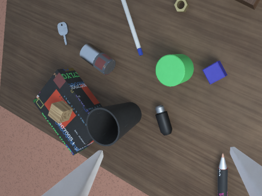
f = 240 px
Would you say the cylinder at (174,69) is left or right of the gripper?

right

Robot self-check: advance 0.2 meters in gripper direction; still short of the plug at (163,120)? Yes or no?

yes

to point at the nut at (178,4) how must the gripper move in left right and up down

0.022 meters right, then 0.098 meters up

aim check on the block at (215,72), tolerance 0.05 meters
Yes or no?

no

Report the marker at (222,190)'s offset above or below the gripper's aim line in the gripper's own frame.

0.205 meters down

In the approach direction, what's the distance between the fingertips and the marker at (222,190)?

0.210 meters

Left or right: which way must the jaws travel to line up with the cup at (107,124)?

left

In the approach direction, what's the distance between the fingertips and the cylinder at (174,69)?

0.233 meters

